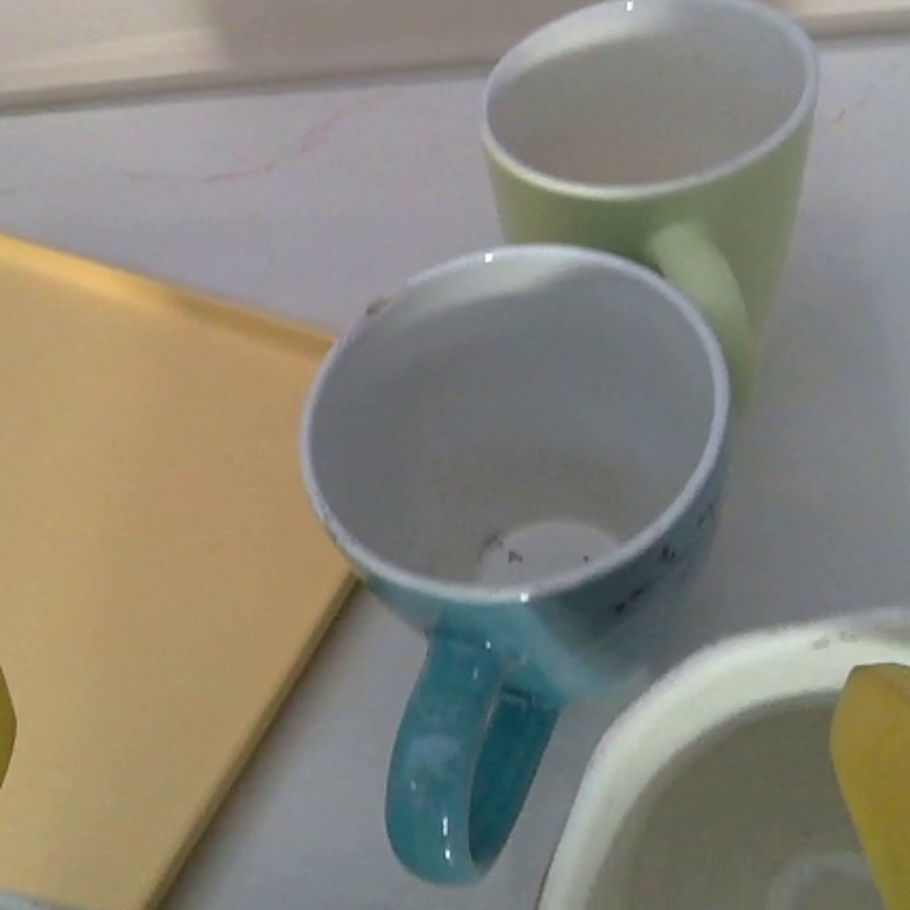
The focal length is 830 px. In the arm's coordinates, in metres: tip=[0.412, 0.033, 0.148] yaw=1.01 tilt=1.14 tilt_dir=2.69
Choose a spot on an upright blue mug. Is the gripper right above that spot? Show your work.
Upright blue mug: at (524, 452)
Spot straight below the gripper: (517, 837)
Error right in the picture ≈ 0.007 m
Error up in the picture ≈ 0.096 m
Picture right, in the arm's axes = (cos(yaw), sin(yaw)) = (cos(1.01), sin(1.01)) = (0.532, 0.847)
Picture up, in the arm's axes = (-sin(yaw), cos(yaw)) = (-0.847, 0.532)
Move = error right · picture right + error up · picture up = 0.007 · (0.532, 0.847) + 0.096 · (-0.847, 0.532) = (-0.078, 0.057) m
Target = tip + move = (0.412, 0.033) + (-0.078, 0.057) = (0.334, 0.090) m
Distance to move = √((-0.078)² + 0.057²) = 0.097 m
Lined up (within 0.02 m)? 0.097 ≥ 0.02, so no
